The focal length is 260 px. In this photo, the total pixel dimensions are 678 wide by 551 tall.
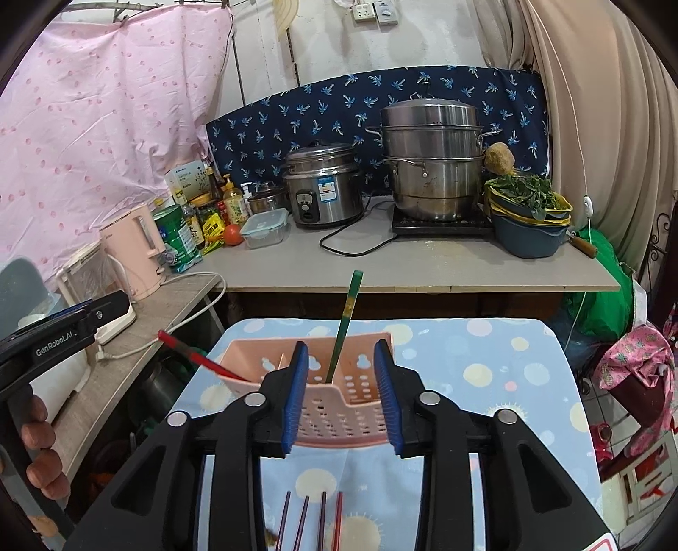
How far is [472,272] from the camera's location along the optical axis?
0.520 m

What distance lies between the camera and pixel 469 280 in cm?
50.1

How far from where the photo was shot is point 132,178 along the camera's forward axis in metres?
0.657

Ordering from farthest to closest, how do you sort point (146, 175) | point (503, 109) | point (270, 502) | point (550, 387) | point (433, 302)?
1. point (146, 175)
2. point (503, 109)
3. point (433, 302)
4. point (550, 387)
5. point (270, 502)

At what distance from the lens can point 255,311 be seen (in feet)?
2.662

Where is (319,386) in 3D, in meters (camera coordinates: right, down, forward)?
(-0.019, 0.090, 0.220)

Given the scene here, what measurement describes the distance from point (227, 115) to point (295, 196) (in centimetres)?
61.8

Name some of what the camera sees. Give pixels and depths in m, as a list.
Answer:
- pink perforated plastic utensil holder (339, 403): 0.234 m
- green chopstick (344, 326): 0.215 m

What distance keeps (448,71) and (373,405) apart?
104.4 cm

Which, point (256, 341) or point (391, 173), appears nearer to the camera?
point (256, 341)

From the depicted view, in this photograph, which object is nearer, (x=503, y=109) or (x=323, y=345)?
(x=323, y=345)

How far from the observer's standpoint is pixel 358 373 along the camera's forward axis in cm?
29.9

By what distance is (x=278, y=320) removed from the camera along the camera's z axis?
1.811 ft

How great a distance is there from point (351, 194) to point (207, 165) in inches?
31.00

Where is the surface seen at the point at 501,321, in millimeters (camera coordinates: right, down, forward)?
(302, 69, 426)

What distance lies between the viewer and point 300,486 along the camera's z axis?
25.2 centimetres

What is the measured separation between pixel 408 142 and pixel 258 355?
0.571 metres

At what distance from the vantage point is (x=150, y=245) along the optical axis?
612 mm
